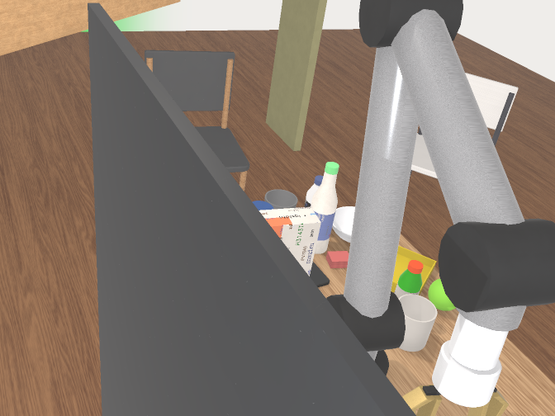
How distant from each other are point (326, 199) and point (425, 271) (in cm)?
30.9

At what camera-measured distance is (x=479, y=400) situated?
30.16 inches

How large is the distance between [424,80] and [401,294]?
56.8cm

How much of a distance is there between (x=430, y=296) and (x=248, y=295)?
84.3 cm

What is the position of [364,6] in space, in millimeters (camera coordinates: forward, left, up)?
(905, -132, 306)

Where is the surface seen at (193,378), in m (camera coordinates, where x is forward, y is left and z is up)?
(0.770, 0.108, -0.220)

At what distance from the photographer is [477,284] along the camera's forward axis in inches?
26.84

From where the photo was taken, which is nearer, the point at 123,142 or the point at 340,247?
the point at 123,142

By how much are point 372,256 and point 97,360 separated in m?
1.607

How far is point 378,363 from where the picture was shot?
3.687 feet

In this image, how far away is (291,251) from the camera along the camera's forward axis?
1.197 meters

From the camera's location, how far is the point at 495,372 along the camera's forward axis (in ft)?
2.490

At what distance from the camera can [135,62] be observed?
2.729 ft

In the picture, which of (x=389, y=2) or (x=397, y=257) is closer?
(x=389, y=2)

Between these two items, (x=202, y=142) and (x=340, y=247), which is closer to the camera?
(x=202, y=142)

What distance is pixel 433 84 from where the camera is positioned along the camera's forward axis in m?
0.794

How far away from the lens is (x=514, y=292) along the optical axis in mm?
676
